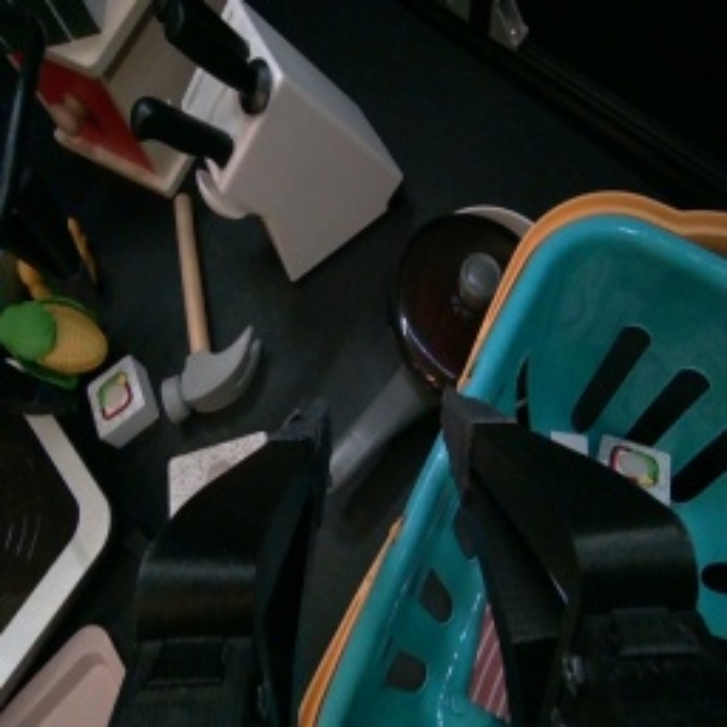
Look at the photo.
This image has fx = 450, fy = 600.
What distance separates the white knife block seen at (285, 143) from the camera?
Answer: 295 millimeters
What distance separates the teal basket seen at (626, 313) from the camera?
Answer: 236 millimeters
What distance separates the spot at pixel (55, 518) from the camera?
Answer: 321 millimeters
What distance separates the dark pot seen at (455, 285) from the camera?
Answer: 315 millimeters
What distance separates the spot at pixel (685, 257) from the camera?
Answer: 203 millimeters
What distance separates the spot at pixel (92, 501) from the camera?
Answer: 320 millimeters
